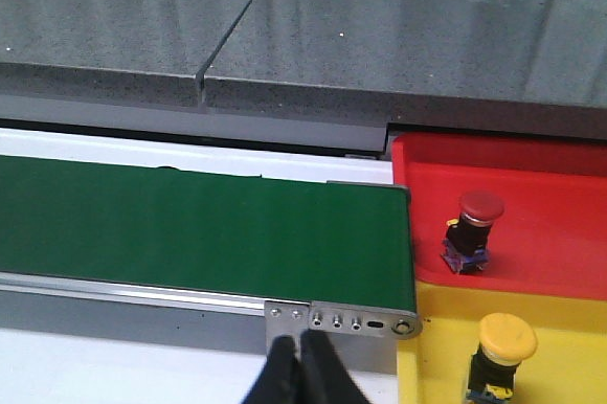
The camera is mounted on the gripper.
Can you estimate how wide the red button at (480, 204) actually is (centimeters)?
I'd estimate 4 centimeters.
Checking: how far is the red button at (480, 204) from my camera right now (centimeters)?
Close to 45 centimeters.
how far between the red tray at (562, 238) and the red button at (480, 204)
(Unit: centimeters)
Roughly 14 centimeters in a straight line.
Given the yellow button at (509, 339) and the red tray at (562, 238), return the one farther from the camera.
The farther one is the red tray.
